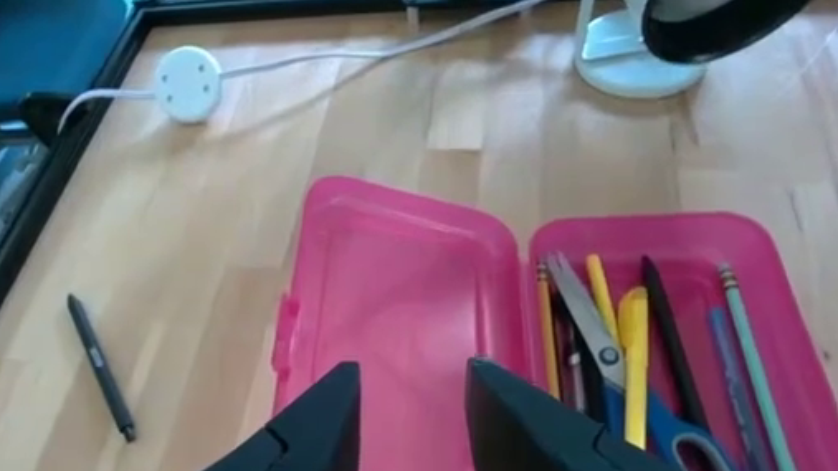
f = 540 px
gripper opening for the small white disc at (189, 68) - 6.7 cm
